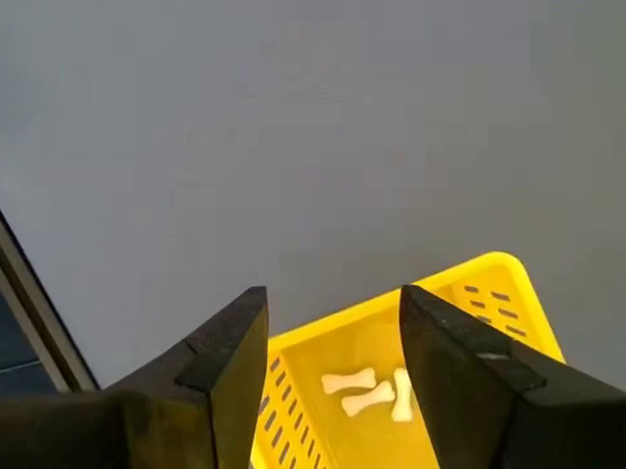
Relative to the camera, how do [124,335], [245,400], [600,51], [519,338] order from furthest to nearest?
[124,335] > [600,51] > [519,338] > [245,400]

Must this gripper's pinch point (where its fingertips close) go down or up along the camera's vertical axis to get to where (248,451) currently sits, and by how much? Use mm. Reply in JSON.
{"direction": "down", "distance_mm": 24}

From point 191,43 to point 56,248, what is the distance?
125 mm

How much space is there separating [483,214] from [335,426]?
12.4 cm

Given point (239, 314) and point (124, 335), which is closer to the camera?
point (239, 314)

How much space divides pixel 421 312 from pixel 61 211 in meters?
0.20

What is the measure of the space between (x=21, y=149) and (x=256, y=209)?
0.418 feet

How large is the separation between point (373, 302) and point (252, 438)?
0.239 feet

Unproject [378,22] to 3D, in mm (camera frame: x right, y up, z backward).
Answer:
(30, 97, -195)

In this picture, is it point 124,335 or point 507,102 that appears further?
point 124,335

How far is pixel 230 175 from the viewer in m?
0.20

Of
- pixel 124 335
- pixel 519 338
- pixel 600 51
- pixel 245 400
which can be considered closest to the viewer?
pixel 245 400

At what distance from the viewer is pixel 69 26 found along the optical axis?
20.6 cm

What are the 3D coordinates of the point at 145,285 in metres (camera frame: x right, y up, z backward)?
(-0.085, -0.026, -0.213)

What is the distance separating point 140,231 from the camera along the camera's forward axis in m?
0.21

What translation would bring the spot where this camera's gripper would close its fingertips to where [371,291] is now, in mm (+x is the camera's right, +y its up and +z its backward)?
(20, -8, -94)

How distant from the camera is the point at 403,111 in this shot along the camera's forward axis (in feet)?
0.65

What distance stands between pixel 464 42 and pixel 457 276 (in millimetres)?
114

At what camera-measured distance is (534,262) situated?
0.20m

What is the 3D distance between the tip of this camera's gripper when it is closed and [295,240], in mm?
98

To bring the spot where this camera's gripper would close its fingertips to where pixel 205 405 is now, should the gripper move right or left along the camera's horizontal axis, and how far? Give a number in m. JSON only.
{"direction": "left", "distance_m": 0.021}

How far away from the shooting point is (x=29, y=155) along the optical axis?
213 millimetres

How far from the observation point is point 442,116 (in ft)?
0.64

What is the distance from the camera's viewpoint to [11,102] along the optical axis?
0.694 feet

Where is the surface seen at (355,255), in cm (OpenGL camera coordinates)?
(2.0, -1.0, -20.3)

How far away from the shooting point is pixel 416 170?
0.651 ft
